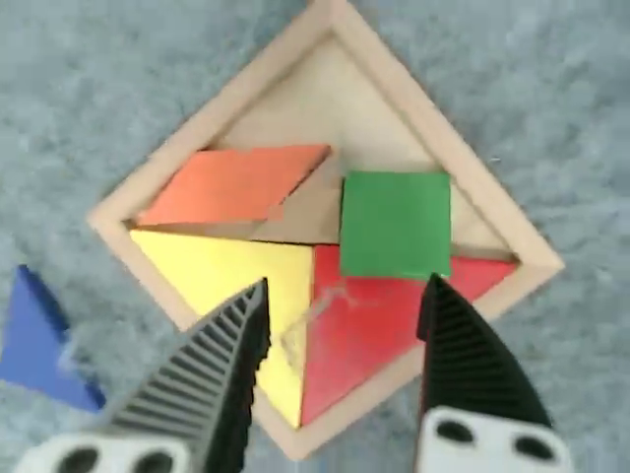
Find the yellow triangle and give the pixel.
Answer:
[207,264]

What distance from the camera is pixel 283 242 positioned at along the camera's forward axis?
6.47 inches

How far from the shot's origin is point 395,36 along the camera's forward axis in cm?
15.5

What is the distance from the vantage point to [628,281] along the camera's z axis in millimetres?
155

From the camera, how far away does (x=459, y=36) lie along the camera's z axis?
0.15 meters

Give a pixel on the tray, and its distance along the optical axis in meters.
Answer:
(418, 120), 0.151 meters

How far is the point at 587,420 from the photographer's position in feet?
0.53

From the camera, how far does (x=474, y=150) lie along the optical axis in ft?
0.51

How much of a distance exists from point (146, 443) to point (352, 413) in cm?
10.4

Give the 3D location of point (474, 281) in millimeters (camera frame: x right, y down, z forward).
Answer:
(55, 15, 152)

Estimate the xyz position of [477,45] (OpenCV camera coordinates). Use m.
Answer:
(0.056, -0.065, 0.153)

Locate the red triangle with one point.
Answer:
(369, 320)

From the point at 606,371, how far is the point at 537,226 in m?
0.06

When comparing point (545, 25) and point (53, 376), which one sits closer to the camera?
point (545, 25)

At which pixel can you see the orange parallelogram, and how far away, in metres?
[231, 185], 0.160 metres

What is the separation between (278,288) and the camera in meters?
0.16

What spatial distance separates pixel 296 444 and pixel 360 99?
0.13 metres

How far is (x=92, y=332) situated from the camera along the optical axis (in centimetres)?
17.9

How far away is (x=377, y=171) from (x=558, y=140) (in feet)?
0.21

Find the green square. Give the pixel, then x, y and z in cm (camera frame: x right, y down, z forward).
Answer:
(396, 225), at (2.8, -0.4, 15.0)
